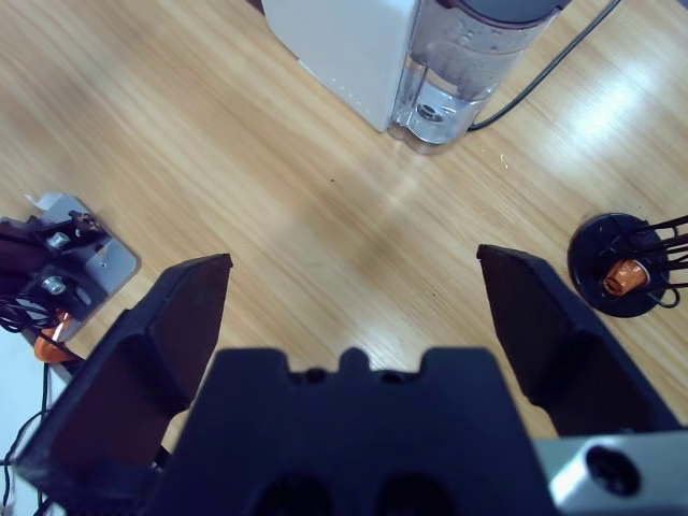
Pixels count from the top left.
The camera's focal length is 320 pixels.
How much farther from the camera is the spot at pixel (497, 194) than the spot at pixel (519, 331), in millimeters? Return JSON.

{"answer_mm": 252}

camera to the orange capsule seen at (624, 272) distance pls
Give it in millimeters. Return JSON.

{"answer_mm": 294}

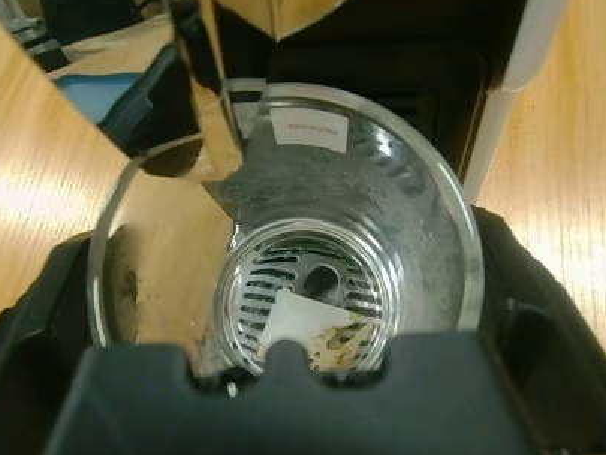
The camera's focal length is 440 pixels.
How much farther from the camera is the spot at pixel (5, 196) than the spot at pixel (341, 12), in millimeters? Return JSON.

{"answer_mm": 184}

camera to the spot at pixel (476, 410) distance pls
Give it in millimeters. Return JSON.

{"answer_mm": 48}

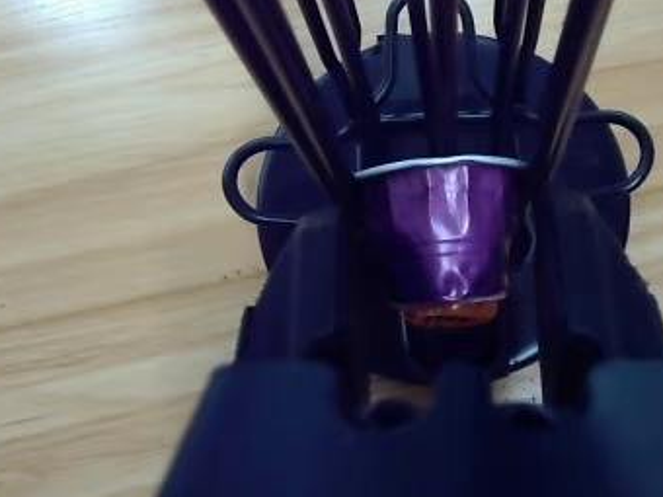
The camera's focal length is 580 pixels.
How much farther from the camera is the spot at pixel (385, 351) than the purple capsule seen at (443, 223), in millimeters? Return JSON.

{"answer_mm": 55}

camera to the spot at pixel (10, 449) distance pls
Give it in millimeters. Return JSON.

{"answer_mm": 183}

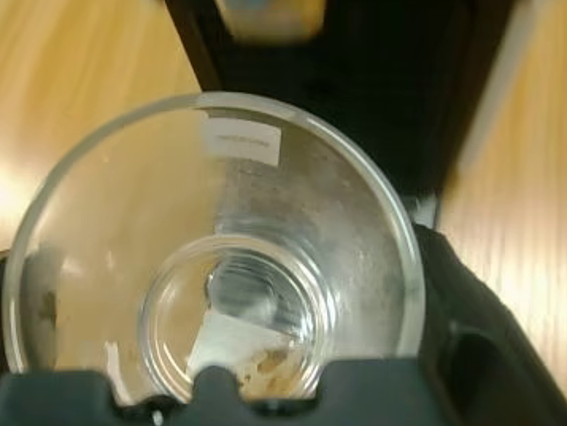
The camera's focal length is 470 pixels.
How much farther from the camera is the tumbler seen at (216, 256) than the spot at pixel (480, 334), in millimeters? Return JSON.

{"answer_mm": 38}

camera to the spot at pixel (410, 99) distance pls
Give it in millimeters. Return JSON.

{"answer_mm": 150}

